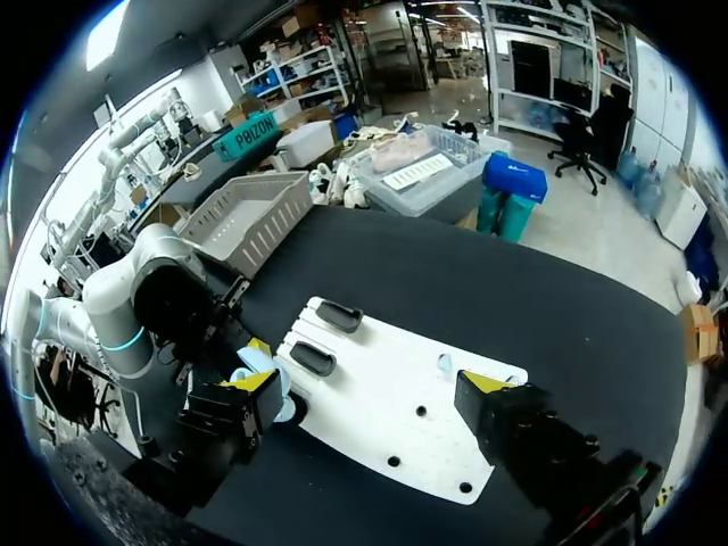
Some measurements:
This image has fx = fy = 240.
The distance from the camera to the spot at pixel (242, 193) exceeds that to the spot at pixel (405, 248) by 24.7 cm.
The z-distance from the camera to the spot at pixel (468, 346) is 25.3 cm.
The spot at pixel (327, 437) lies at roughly 22.3 cm from the camera.
